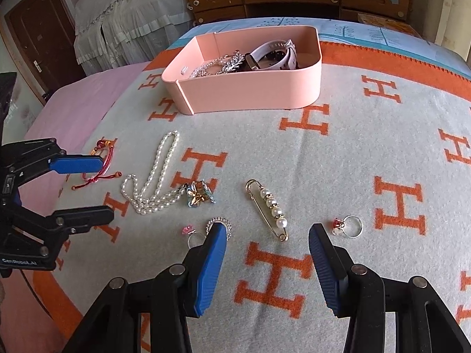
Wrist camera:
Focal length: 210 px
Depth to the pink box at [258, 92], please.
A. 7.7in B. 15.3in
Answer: A.
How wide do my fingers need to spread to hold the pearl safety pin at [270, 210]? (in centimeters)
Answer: 1.6cm.
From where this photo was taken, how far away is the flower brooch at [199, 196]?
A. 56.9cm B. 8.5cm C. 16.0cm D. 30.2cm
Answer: C.
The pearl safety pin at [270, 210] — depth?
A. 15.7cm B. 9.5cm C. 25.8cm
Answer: A.
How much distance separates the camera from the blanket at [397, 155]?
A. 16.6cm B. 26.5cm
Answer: A.
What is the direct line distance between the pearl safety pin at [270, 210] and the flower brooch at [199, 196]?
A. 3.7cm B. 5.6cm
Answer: B.
